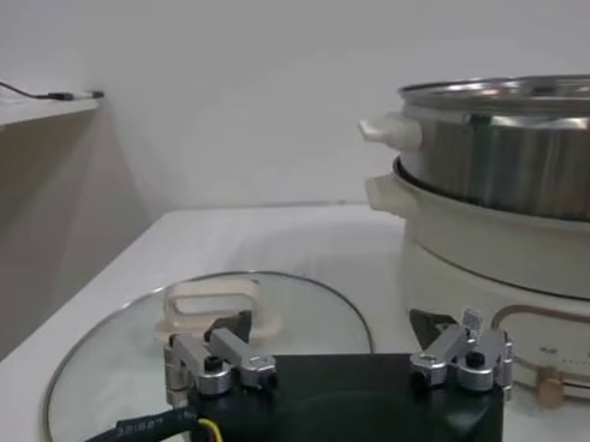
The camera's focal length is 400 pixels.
Q1. Say whether point (231, 192) is located less than 40 cm from the camera that shot this. Format: JSON
A1. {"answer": false}

Q2. When you look at this picture and think about how far things are from the camera, which would you say is nearer, point (477, 88) or point (213, 66)? Format: JSON
A2. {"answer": "point (477, 88)"}

Q3. How much distance separates the camera from point (353, 288) (centimeters)? Format: JSON
A3. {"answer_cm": 45.7}

Q4. How far is point (66, 88) from me, looking through this camera (centimeters)? Format: JSON
A4. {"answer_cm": 69.1}

Q5. Which is nearer to the camera, would you say: point (251, 19) or point (183, 207)? Format: JSON
A5. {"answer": "point (251, 19)"}

Q6. Distance from point (66, 88) to point (251, 19) (centimeters)? Format: JSON
A6. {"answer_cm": 34.2}

